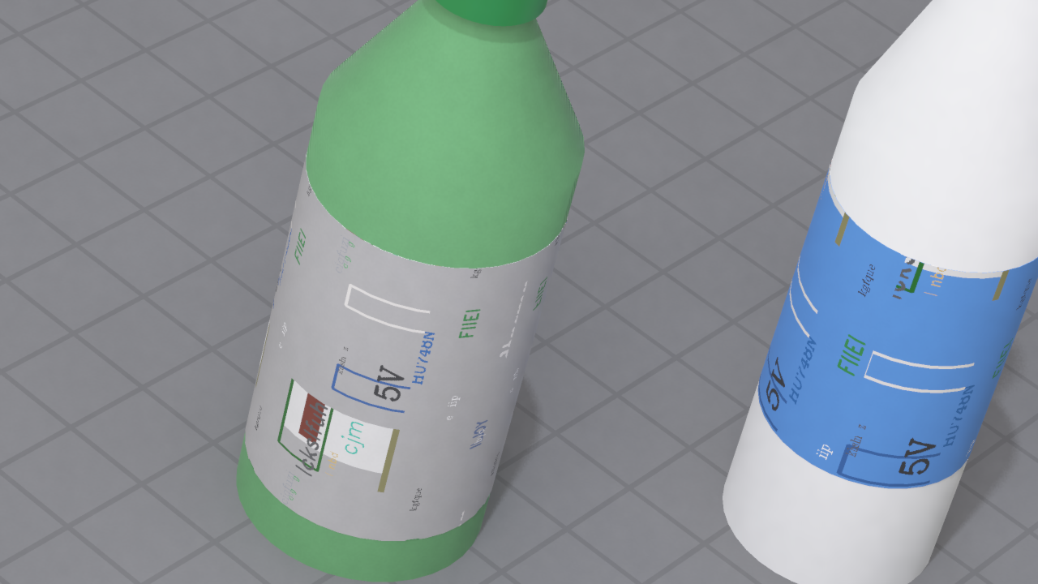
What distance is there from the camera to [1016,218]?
0.958 metres

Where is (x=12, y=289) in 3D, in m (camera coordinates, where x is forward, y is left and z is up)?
(1.062, 0.140, 0.001)

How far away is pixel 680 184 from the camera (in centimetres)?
116.3

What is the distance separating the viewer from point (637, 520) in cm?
104.3

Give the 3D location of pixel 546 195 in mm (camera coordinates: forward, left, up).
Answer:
(934, -7, 24)

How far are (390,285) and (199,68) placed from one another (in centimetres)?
23.6

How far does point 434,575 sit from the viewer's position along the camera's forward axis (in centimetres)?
101.0

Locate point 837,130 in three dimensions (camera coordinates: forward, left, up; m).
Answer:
(1.202, -0.100, 0.051)

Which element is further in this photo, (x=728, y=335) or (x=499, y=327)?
(x=728, y=335)

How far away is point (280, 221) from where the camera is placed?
1110 mm

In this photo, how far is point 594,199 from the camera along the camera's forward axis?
3.768ft

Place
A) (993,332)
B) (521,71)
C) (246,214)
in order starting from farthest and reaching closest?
(246,214)
(993,332)
(521,71)

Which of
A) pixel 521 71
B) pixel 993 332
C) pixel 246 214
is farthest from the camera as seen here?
pixel 246 214

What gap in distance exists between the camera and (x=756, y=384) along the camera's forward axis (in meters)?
1.098

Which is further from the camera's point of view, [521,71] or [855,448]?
[855,448]

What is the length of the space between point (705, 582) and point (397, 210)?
162mm

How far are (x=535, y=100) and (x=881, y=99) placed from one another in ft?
0.301

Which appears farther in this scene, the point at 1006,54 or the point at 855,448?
the point at 855,448

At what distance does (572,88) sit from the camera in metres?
1.190

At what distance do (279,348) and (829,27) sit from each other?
327 mm

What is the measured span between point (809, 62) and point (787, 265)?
0.353 feet

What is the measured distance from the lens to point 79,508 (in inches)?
39.41

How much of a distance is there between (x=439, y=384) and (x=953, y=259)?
5.21 inches
